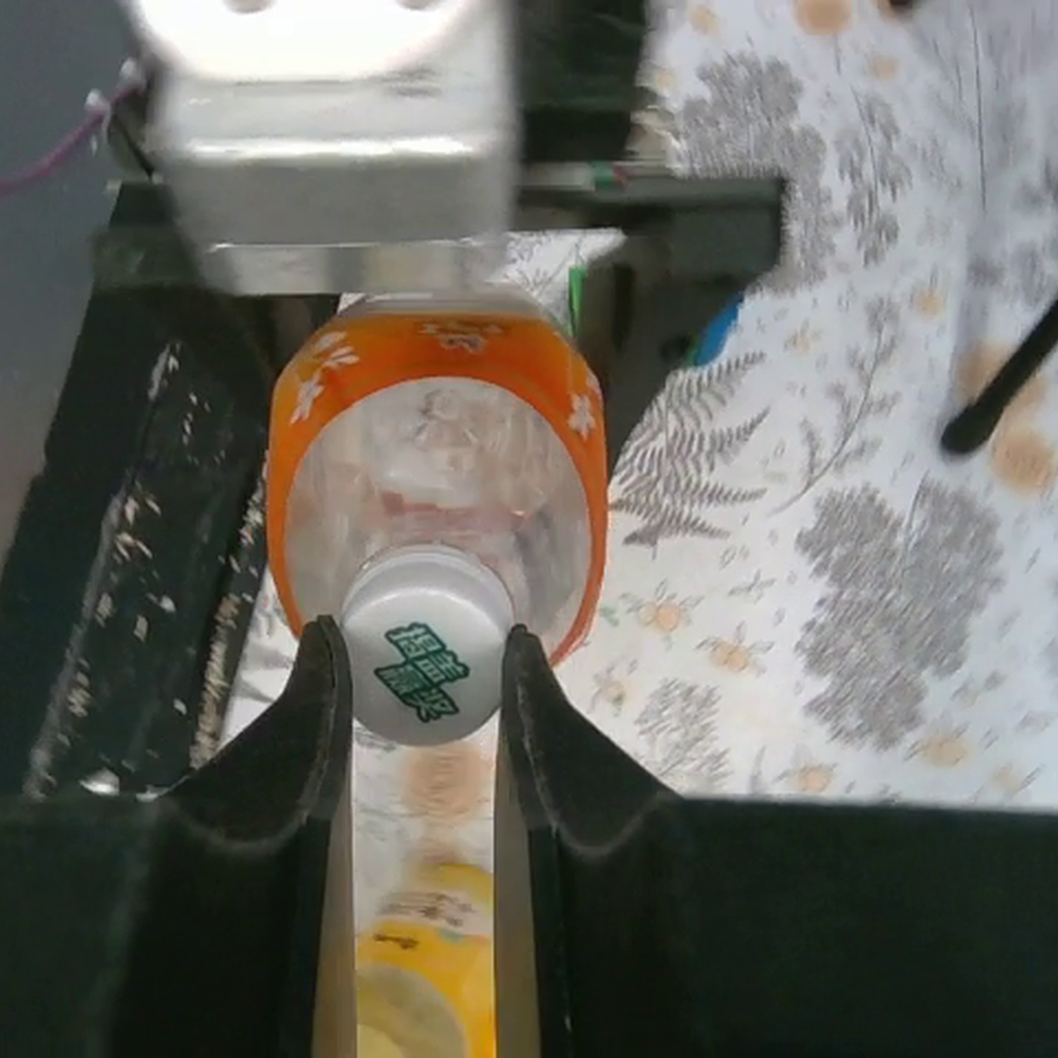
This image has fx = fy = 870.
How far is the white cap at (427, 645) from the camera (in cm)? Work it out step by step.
True span ~ 3.2 cm
Opposite edges: (427, 545), (427, 743)
Span in pixels = 743 - 545 = 198 px
Distance from the camera = focal length * true span / span in pixels = 870 * 3.2 / 198 = 14.1 cm
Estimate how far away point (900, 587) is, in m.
0.395
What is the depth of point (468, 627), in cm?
13.6
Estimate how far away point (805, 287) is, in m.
0.441
